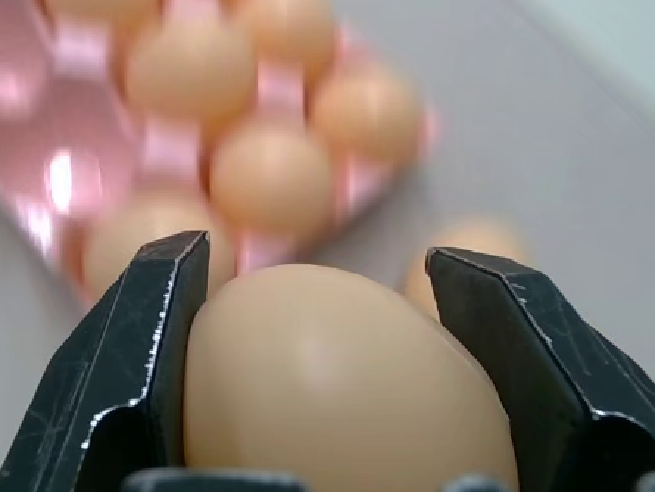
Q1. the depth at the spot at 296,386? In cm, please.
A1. 7.2

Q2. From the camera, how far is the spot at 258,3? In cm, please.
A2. 19.6

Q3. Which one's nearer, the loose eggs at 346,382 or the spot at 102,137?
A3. loose eggs at 346,382

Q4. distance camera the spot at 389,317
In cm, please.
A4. 8.2

